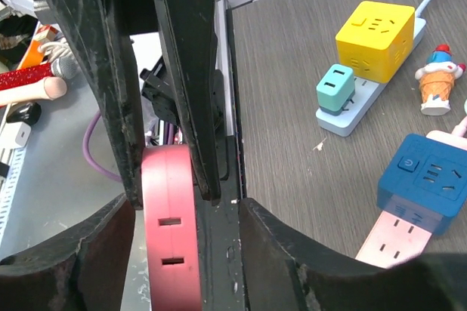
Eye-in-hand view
### Seen in this image, does the gripper lie right or left of the pink power strip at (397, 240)?
left

### which way does the blue cube socket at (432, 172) move in the image to get to the pink power strip, up or down?
down

### Is your hand currently to the left of the blue cube socket? True or false?
True.

### With a forward move of 8 cm, do the fingertips end up short of where they'd be level with the pink power strip? True or false?
False.

